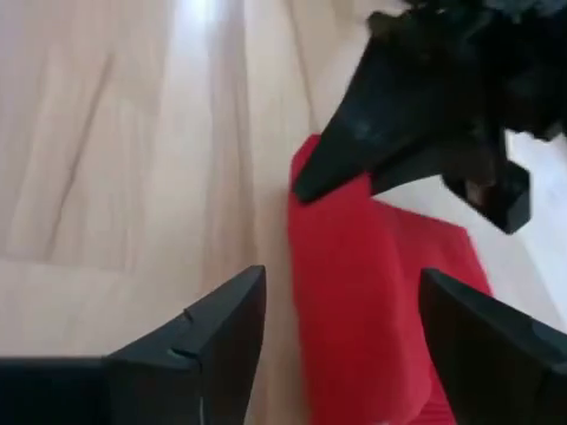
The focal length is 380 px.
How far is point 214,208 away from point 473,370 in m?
0.12

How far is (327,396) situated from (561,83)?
0.470 ft

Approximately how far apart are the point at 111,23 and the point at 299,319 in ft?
0.59

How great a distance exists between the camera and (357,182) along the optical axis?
16.6cm

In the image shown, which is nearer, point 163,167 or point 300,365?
point 300,365

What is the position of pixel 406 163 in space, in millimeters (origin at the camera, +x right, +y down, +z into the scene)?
(56, -22, 169)

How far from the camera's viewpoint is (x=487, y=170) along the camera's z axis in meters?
0.18

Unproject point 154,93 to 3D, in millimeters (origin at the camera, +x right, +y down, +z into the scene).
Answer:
(-64, -59, 193)

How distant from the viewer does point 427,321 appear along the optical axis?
95 mm

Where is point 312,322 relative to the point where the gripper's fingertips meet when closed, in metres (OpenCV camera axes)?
(-0.006, 0.025, 0.043)

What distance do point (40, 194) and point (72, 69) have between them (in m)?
0.07

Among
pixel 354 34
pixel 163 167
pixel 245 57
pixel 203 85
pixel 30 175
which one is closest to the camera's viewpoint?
pixel 30 175

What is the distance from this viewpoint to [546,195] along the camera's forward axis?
14.84 inches

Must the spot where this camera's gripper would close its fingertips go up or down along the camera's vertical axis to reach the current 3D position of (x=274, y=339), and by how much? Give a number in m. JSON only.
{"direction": "down", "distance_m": 0.030}

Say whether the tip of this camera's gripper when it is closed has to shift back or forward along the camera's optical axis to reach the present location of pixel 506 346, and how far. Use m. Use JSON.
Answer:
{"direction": "back", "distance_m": 0.045}

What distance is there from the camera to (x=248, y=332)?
85 mm

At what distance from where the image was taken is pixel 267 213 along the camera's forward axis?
0.18m

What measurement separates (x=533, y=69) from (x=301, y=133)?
0.12m

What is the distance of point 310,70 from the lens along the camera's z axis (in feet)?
0.92

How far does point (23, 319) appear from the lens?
0.12 meters

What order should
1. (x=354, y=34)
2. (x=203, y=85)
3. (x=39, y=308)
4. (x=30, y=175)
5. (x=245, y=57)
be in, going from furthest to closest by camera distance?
1. (x=354, y=34)
2. (x=245, y=57)
3. (x=203, y=85)
4. (x=30, y=175)
5. (x=39, y=308)

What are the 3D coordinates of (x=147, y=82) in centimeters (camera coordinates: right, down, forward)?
(-6.8, -6.5, 19.5)

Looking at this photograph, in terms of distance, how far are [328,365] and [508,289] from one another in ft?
0.56

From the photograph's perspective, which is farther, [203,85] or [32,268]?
[203,85]

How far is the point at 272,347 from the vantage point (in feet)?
0.48

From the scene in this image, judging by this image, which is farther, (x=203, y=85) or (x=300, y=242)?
(x=203, y=85)

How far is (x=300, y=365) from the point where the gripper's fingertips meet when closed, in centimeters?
5.7
